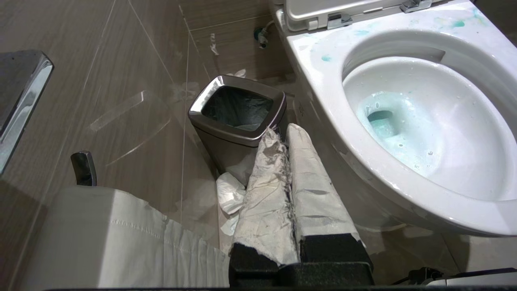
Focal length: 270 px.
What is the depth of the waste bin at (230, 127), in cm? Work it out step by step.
Physical size ≈ 23.9 cm
Edges: (210, 156), (263, 84)
Apparent size = sqrt((263 - 210)^2 + (156 - 84)^2) = 89 px
Depth = focal length * physical size / apparent size = 270 * 23.9 / 89 = 72.5 cm
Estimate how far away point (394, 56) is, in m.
0.57
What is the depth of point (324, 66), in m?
0.52
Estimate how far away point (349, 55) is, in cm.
52.7
